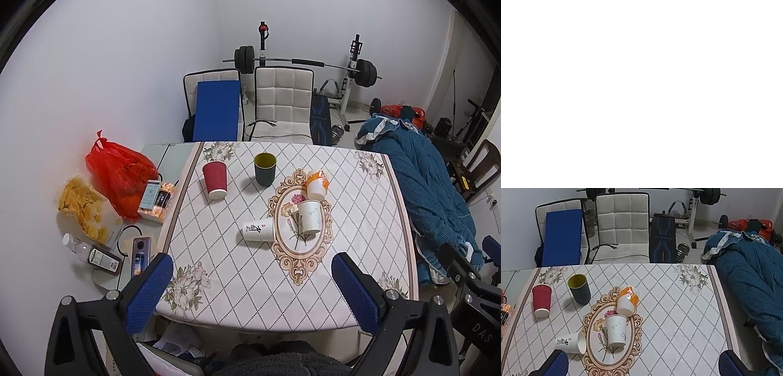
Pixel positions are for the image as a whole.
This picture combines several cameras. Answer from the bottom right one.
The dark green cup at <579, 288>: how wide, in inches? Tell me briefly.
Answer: 2.6 in, roughly.
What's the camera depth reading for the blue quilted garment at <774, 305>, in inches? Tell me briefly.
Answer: 40.9 in or so.
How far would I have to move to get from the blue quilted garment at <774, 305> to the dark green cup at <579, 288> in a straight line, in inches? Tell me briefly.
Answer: roughly 48.6 in
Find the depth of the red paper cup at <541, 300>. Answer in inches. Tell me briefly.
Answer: 23.7 in.
